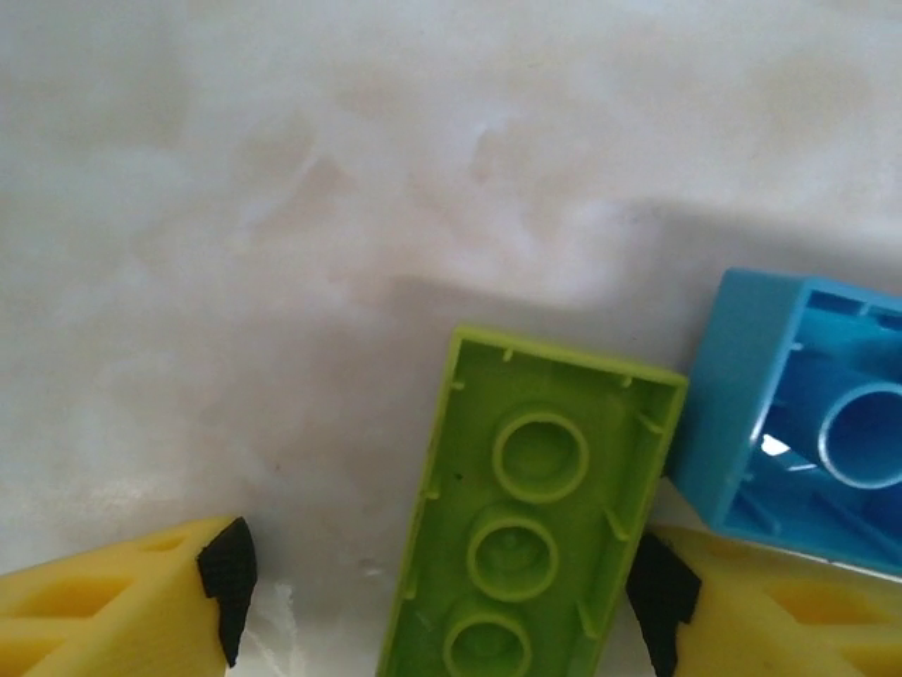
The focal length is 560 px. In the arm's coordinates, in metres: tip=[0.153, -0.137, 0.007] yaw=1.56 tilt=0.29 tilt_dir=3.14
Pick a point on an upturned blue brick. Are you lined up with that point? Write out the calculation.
Upturned blue brick: pixel (804, 411)
Going straight down, the gripper lands at: (446, 545)
Error right in the picture ≈ 0.045 m
Error up in the picture ≈ 0.029 m
Picture right, in the arm's axes = (cos(yaw), sin(yaw)) = (cos(1.56), sin(1.56)) = (0.011, 1.000)
Picture up, in the arm's axes = (-sin(yaw), cos(yaw)) = (-1.000, 0.011)
Move = error right · picture right + error up · picture up = 0.045 · (0.011, 1.000) + 0.029 · (-1.000, 0.011) = (-0.029, 0.045) m
Target = tip + move = (0.153, -0.137) + (-0.029, 0.045) = (0.124, -0.092) m
Length of the move = √((-0.029)² + 0.045²) = 0.054 m
Lined up (within 0.02 m)? 0.054 ≥ 0.02, so no
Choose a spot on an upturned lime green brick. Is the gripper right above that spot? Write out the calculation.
Upturned lime green brick: pixel (527, 522)
Going straight down, the gripper lands at: (446, 545)
Error right in the picture ≈ 0.012 m
Error up in the picture ≈ 0.011 m
Picture right, in the arm's axes = (cos(yaw), sin(yaw)) = (cos(1.56), sin(1.56)) = (0.011, 1.000)
Picture up, in the arm's axes = (-sin(yaw), cos(yaw)) = (-1.000, 0.011)
Move = error right · picture right + error up · picture up = 0.012 · (0.011, 1.000) + 0.011 · (-1.000, 0.011) = (-0.011, 0.012) m
Target = tip + move = (0.153, -0.137) + (-0.011, 0.012) = (0.142, -0.125) m
Length of the move = √((-0.011)² + 0.012²) = 0.016 m
Lined up (within 0.02 m)? 0.016 < 0.02, so yes
